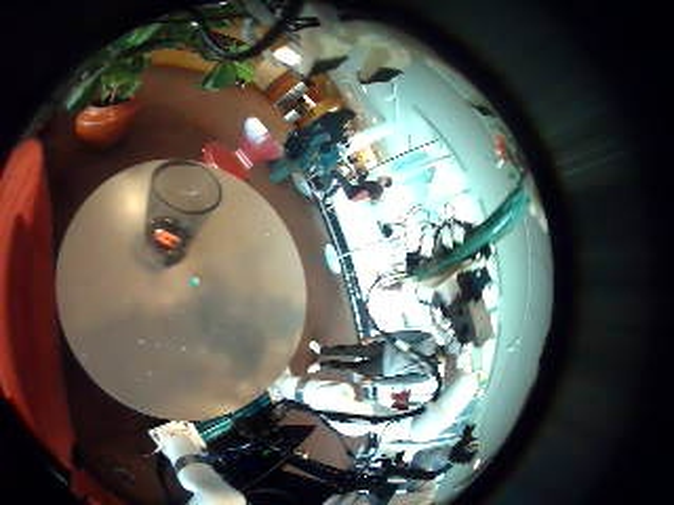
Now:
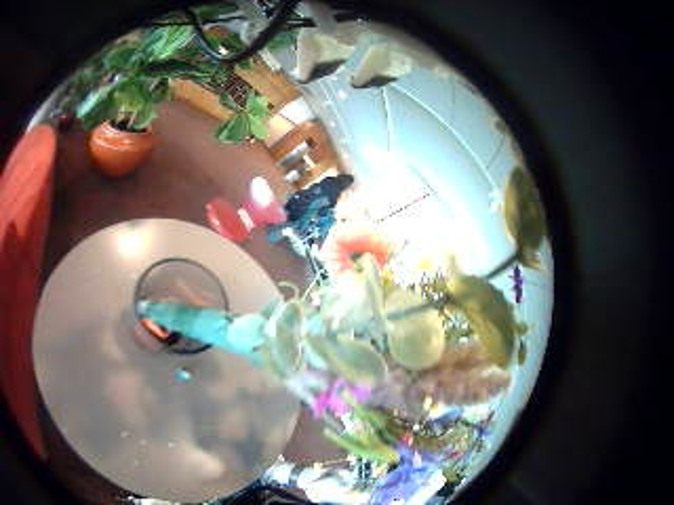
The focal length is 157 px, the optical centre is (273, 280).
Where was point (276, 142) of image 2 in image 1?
[271, 83]
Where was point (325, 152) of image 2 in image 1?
[326, 91]
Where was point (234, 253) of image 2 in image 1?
[232, 182]
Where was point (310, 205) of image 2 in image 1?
[311, 141]
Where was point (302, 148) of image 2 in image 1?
[299, 87]
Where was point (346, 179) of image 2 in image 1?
[348, 115]
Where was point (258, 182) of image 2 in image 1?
[252, 122]
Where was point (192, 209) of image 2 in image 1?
[186, 157]
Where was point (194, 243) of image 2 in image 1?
hidden
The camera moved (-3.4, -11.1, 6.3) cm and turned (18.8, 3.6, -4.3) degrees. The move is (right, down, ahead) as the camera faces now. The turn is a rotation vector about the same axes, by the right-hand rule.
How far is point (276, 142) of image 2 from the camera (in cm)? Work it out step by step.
Match in image 1: (271, 83)
Lens distortion: too large to triangulate
Depth by eye ≈ 502.5 cm
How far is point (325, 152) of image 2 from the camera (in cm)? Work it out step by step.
Match in image 1: (326, 91)
Lens distortion: too large to triangulate
Depth by eye ≈ 501.4 cm
